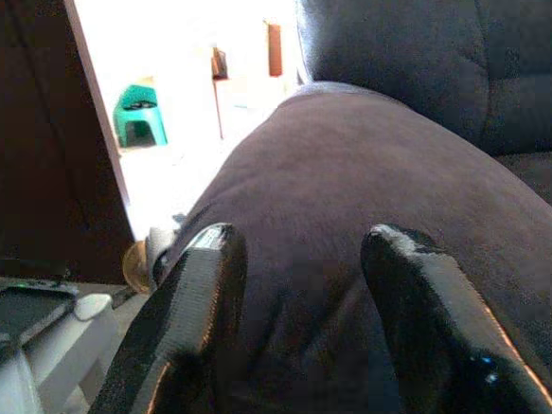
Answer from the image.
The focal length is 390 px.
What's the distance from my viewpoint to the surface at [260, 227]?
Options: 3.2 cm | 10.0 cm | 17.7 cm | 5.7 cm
17.7 cm

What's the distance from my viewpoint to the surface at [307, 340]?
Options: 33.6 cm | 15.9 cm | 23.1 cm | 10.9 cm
15.9 cm

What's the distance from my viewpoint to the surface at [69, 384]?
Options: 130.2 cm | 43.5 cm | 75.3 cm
43.5 cm

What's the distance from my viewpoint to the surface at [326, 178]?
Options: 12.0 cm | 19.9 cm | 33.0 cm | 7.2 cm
19.9 cm

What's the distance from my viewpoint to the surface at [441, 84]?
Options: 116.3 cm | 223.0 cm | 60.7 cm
60.7 cm

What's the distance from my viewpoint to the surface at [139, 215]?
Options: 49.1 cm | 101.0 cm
101.0 cm

